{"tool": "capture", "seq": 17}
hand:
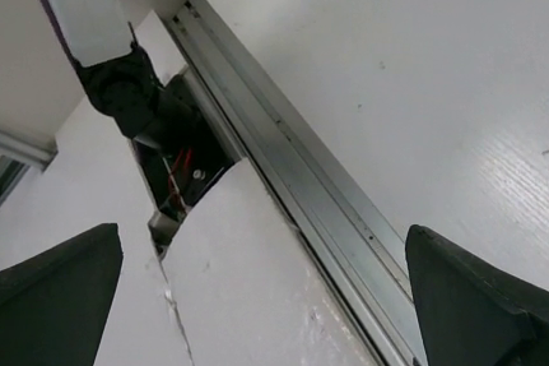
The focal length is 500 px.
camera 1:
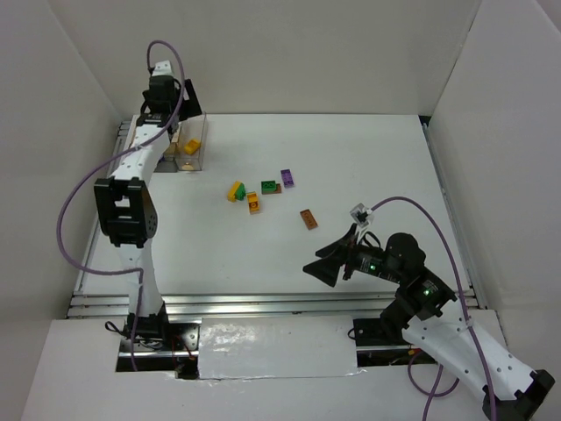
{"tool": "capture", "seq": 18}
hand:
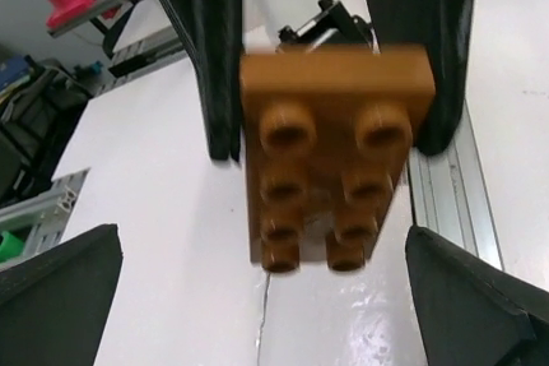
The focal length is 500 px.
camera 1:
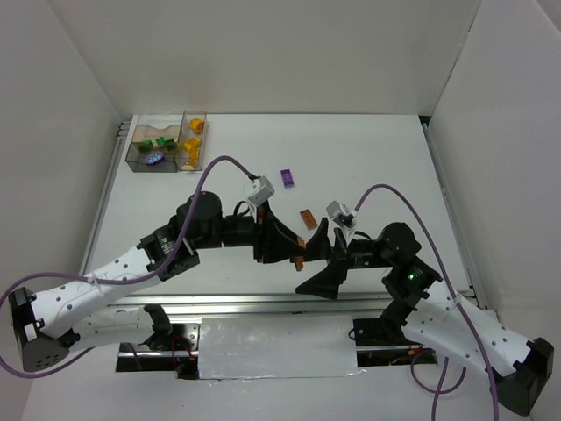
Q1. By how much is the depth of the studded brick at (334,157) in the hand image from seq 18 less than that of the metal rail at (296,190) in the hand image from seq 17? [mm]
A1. 362 mm

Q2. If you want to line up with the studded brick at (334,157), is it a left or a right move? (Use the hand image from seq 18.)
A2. right

